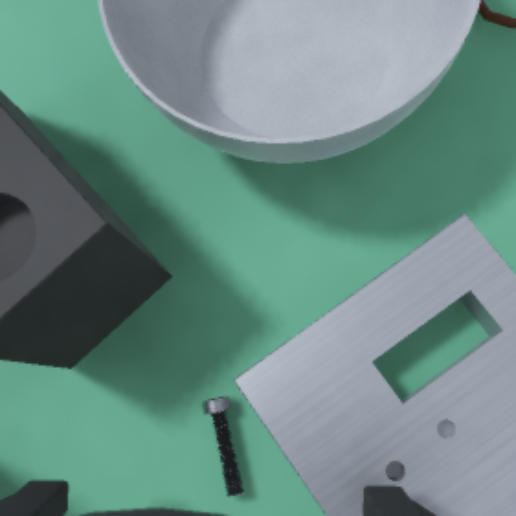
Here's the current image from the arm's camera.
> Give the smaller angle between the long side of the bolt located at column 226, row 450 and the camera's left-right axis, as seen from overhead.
roughly 77 deg
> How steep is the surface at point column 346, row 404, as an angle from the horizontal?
roughly 0 deg
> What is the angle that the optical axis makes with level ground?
roughly 75 deg
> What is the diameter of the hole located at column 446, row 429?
roughly 0.5 centimetres
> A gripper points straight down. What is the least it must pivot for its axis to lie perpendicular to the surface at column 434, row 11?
roughly 58 deg
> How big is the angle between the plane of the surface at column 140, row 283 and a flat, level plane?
roughly 90 deg
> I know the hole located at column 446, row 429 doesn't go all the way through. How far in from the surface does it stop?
roughly 0.4 centimetres
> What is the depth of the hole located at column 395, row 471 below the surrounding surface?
roughly 0.8 centimetres
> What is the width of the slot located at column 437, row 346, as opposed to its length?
roughly 1.5 centimetres
